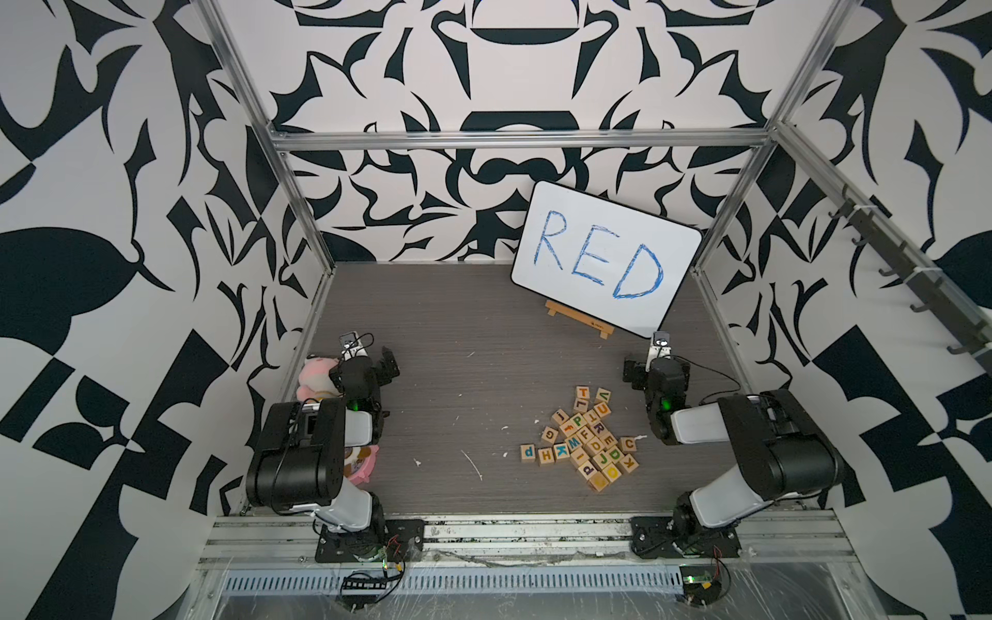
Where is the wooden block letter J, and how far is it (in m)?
(603, 459), 0.832 m
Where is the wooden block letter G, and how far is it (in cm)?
(548, 436), 85.9 cm
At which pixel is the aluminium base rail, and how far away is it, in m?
(442, 540), 0.768 m
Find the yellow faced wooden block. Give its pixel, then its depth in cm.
(597, 482), 80.3 cm
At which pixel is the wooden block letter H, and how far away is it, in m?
(545, 454), 0.835 m
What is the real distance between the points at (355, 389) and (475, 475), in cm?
32.3
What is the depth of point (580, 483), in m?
0.820
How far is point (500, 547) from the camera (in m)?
0.749
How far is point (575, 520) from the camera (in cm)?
78.9
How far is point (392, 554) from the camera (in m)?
0.694
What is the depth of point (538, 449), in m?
0.855
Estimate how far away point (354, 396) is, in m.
0.729
